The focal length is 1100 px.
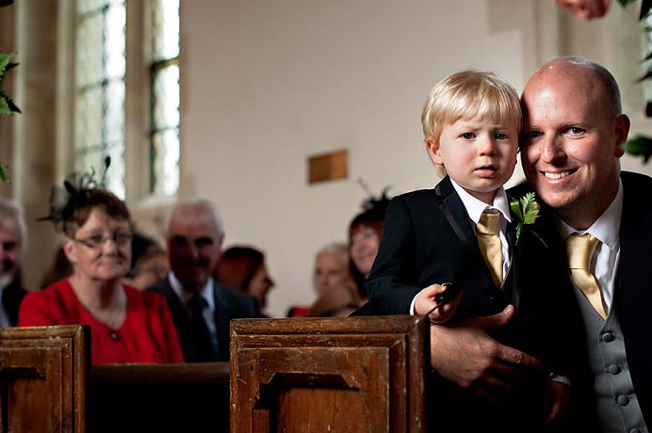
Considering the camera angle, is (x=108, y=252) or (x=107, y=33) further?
(x=107, y=33)

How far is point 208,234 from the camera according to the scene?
612 cm

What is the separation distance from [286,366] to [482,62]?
5321 millimetres

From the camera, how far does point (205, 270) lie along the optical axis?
6.00 m

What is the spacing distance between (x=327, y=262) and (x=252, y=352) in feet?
15.5

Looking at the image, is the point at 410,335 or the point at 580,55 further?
the point at 580,55

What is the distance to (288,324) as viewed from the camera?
2630 mm

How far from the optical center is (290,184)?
30.4 feet

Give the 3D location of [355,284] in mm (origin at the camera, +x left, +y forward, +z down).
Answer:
(-164, 6087, 378)

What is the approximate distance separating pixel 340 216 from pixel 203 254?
285 cm

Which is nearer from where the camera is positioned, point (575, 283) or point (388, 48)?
point (575, 283)

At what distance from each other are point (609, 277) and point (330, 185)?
19.7 ft

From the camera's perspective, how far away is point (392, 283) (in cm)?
279

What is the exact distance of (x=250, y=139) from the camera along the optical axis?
9704 millimetres

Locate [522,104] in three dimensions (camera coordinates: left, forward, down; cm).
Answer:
(-53, 299, -30)

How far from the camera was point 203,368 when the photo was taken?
4.18 metres

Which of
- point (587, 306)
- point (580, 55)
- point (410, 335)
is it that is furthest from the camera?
point (580, 55)

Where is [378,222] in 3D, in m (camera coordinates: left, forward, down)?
(-0.28, 5.82, 0.03)

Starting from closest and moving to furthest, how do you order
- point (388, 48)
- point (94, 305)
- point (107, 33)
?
point (94, 305), point (388, 48), point (107, 33)

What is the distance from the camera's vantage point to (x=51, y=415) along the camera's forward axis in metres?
3.39

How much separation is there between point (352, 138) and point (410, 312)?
239 inches

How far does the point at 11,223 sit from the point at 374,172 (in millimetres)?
3445

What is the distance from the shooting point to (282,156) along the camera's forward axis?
9367 mm
